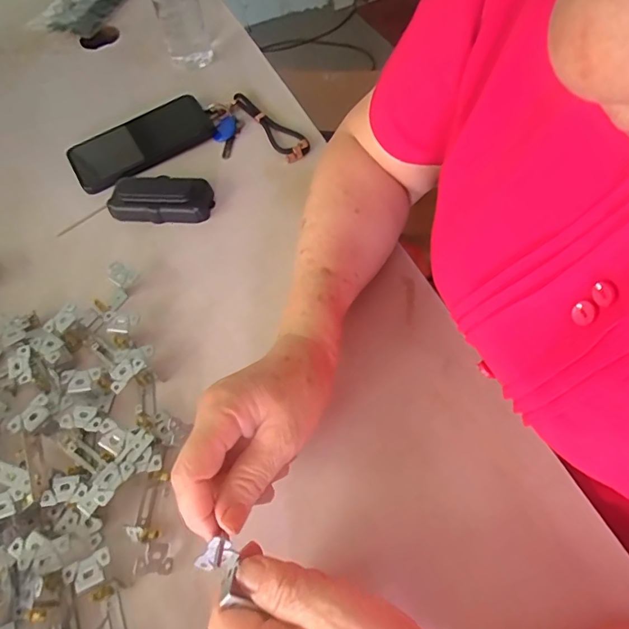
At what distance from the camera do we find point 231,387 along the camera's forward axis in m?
0.270

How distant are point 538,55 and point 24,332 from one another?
43.4 cm

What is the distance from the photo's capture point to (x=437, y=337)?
0.387 meters

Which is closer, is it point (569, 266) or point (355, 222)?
point (569, 266)

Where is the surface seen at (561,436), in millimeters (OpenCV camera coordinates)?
(135, 67, 241)

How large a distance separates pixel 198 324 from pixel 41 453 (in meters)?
0.159

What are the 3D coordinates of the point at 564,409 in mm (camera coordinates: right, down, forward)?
(130, 50, 229)

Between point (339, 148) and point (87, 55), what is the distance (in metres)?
0.493

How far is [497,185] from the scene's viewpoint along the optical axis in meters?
0.254

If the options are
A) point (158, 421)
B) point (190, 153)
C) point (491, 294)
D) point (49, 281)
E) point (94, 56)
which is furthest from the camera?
point (94, 56)

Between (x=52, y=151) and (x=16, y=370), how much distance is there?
290mm

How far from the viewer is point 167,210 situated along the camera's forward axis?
0.463m

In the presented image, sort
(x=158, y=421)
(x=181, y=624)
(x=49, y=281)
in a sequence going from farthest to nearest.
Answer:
(x=49, y=281), (x=158, y=421), (x=181, y=624)

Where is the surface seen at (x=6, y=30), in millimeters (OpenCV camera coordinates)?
(-442, -407, 632)

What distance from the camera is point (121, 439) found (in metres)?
0.341

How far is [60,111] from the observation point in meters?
0.563

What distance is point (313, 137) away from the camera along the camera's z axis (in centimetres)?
50.9

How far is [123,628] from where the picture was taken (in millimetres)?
303

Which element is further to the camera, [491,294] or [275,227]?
[275,227]

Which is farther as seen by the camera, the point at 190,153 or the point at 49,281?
the point at 190,153

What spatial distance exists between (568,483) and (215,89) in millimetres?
619

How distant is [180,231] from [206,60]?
304mm

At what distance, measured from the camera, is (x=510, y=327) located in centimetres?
25.2
